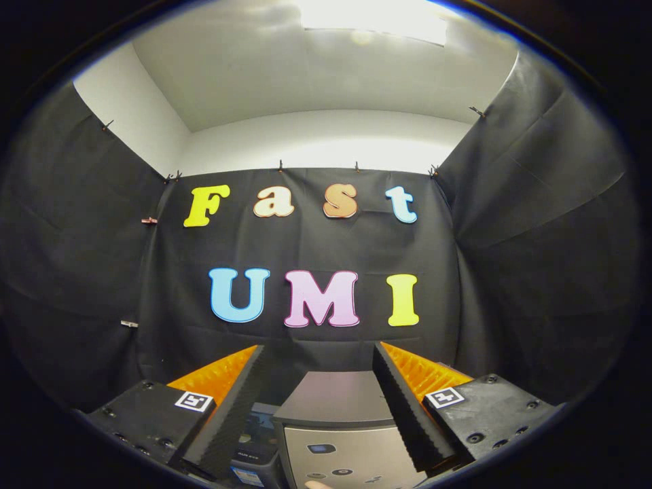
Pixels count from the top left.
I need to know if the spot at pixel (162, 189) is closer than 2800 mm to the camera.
yes
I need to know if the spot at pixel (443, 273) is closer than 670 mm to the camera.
no
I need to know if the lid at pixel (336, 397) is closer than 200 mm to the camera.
no
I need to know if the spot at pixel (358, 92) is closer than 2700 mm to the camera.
yes
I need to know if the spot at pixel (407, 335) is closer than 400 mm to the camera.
no
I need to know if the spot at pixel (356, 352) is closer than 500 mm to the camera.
no
